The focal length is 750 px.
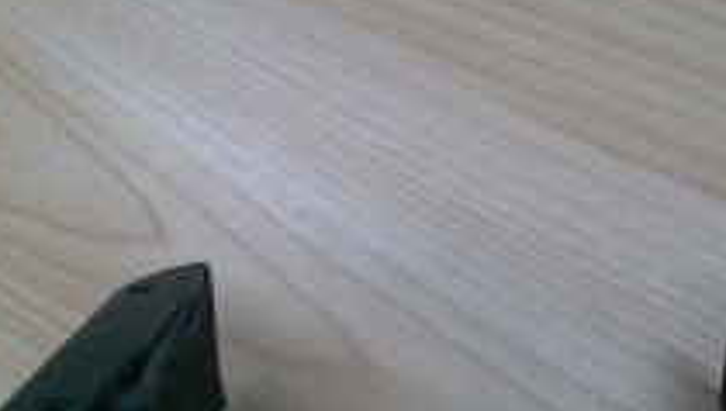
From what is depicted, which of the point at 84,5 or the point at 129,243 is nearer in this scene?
the point at 129,243

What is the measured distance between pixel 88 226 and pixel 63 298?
0.01m

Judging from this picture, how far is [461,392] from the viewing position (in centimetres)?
10.5

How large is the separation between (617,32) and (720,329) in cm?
6.2

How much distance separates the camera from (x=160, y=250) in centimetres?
12.0

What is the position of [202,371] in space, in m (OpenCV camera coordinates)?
(-0.018, 0.019, 0.084)

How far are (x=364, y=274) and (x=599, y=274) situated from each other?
3.6 cm

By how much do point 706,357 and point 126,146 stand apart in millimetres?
100

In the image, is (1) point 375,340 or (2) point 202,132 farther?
(2) point 202,132

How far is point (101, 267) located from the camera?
11.9cm

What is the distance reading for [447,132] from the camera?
0.13 metres

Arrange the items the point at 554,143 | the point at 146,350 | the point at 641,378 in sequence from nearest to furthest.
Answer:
the point at 146,350 < the point at 641,378 < the point at 554,143

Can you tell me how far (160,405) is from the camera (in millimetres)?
70

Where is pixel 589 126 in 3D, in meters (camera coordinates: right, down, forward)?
(0.040, -0.014, 0.130)

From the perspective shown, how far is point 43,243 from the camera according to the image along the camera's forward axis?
122mm

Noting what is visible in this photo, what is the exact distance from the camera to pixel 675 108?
13.1 cm

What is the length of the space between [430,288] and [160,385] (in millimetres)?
53

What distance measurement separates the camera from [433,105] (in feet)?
0.44

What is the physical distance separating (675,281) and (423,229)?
0.131ft

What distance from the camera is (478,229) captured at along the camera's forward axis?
0.12 metres

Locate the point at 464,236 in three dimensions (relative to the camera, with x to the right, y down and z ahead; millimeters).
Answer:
(16, 5, 119)

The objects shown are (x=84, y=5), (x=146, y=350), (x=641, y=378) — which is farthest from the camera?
(x=84, y=5)
